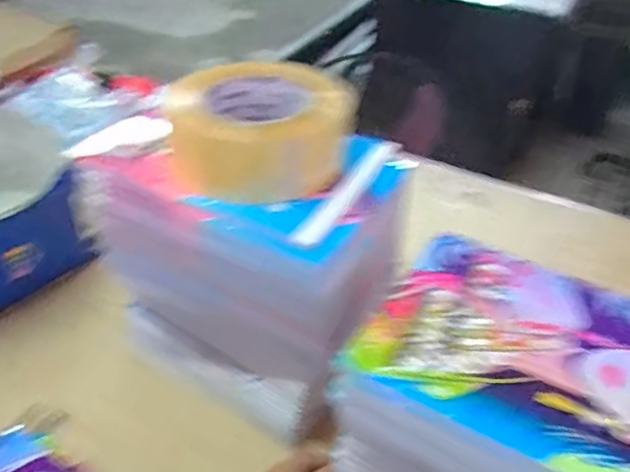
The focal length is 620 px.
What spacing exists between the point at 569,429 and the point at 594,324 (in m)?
0.084

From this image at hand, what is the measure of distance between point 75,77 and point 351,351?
925 millimetres

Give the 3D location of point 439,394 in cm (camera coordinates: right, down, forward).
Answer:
(6.5, 8.2, 31.8)

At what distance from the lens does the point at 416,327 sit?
1.173 feet

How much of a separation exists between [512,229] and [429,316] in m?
0.544

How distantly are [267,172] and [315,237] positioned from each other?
62 millimetres

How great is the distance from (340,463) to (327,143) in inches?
8.62

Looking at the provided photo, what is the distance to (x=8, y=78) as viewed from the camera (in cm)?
105.6

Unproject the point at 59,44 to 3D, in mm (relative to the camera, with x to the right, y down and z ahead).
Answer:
(-497, -373, 1200)

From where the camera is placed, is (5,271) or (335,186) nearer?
(335,186)

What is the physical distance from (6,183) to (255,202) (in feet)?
1.670

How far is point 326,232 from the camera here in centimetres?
40.7

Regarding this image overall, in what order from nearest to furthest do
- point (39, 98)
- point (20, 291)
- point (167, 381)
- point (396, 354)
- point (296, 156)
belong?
1. point (396, 354)
2. point (296, 156)
3. point (167, 381)
4. point (20, 291)
5. point (39, 98)

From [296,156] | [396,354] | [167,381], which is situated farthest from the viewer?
[167,381]

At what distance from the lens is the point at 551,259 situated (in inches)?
33.37

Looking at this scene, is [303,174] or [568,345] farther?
[303,174]

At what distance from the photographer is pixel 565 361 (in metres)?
0.344

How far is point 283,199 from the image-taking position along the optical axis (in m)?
0.429

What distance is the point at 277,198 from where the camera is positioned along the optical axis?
1.406ft

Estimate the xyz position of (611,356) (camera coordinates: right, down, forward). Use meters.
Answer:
(0.167, 0.068, 0.348)

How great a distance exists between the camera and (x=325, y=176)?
44.2 centimetres

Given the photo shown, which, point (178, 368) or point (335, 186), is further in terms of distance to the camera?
point (178, 368)

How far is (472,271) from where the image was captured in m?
0.399
